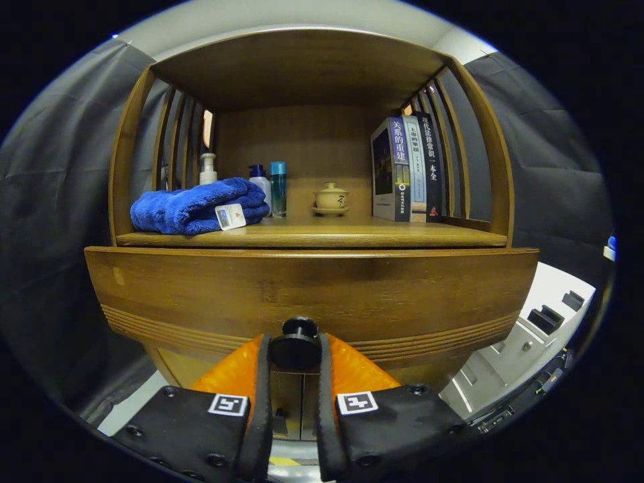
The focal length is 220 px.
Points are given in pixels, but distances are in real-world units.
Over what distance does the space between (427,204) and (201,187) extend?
1.323 ft

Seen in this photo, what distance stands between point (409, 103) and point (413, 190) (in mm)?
335

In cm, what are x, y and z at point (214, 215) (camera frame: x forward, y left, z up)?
(25.3, 13.5, 4.0)

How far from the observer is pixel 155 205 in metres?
0.213

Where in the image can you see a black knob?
(296, 345)

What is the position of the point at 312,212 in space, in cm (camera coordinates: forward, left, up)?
(60.0, 2.6, 9.0)

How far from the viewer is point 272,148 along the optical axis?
1.835 feet

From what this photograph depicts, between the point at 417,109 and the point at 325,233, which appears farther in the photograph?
the point at 417,109

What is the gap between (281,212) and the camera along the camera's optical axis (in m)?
0.520

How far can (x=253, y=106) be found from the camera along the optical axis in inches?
20.28

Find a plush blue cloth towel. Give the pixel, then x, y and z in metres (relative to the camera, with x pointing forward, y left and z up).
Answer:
[192,206], at (0.209, 0.140, 0.046)

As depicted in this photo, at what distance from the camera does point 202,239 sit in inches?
8.57

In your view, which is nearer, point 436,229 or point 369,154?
point 436,229

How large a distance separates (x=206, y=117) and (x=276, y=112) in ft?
0.667

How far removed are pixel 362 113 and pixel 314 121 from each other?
5.82 inches

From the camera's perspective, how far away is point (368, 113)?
53.8 centimetres

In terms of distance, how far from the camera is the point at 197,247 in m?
0.222

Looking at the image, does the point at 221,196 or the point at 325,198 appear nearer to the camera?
the point at 221,196

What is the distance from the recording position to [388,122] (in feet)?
1.243
